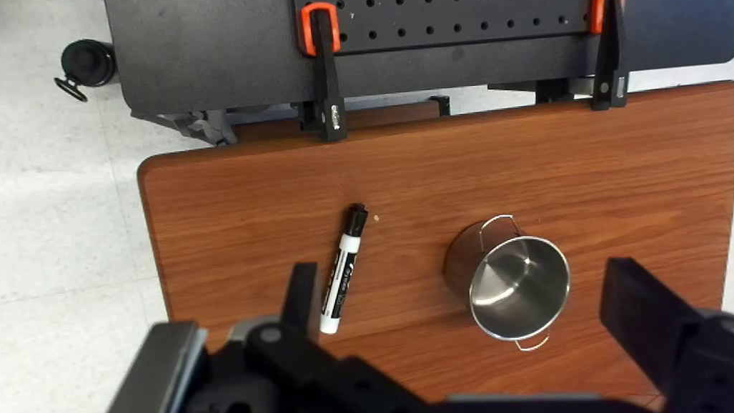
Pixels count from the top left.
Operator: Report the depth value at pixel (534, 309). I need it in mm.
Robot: Around 515mm
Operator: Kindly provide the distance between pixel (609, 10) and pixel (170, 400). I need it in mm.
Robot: Around 496mm
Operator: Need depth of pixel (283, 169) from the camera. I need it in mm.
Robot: Around 447mm
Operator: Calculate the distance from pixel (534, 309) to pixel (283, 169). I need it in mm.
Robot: Around 280mm
